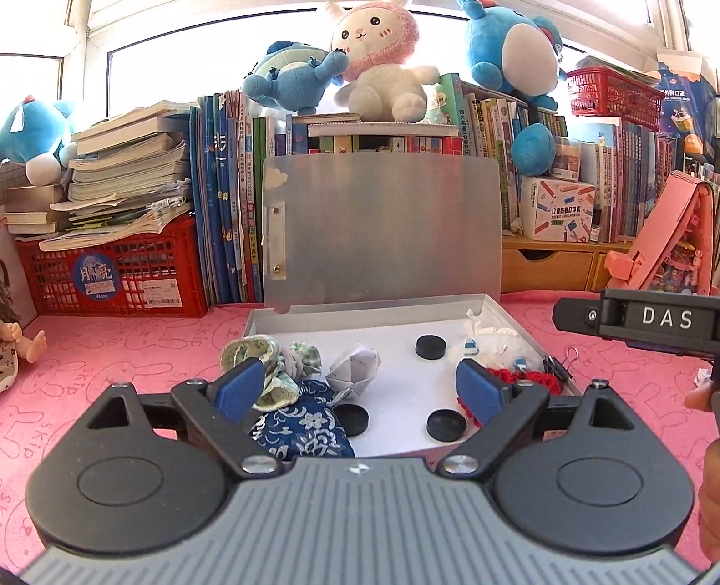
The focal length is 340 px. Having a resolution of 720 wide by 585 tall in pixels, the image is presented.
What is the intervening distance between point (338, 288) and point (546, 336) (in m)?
0.284

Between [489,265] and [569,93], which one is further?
[569,93]

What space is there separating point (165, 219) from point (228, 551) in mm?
373

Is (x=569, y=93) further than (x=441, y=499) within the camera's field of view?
Yes

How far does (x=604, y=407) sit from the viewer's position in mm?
77

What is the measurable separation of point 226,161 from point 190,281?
0.549ft

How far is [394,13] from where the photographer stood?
0.401 meters

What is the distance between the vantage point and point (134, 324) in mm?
414

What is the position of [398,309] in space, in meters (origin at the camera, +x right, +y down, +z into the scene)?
(0.047, 0.021, 0.418)

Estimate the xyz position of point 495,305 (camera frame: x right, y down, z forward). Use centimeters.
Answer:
(16.9, 1.7, 40.2)

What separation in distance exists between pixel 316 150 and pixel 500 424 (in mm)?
427

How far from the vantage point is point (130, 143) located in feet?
1.112

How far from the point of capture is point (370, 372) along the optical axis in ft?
0.954

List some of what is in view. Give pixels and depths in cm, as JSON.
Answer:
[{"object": "red plastic crate", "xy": [111, 276], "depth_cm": 41.4}, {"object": "shallow grey metal box", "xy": [507, 317], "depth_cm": 37.6}, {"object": "blue-and-white floral fabric pouch", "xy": [302, 426], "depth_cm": 23.0}, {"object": "pink rabbit-print tabletop", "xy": [111, 362], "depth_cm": 33.0}, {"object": "crumpled green-patterned cloth", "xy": [279, 392], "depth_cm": 25.3}]

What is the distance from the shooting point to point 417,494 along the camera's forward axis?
0.053 metres

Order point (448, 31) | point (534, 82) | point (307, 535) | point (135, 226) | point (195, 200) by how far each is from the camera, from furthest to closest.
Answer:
1. point (448, 31)
2. point (534, 82)
3. point (195, 200)
4. point (135, 226)
5. point (307, 535)

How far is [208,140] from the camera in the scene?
1.220ft

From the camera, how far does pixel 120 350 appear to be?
0.354 metres
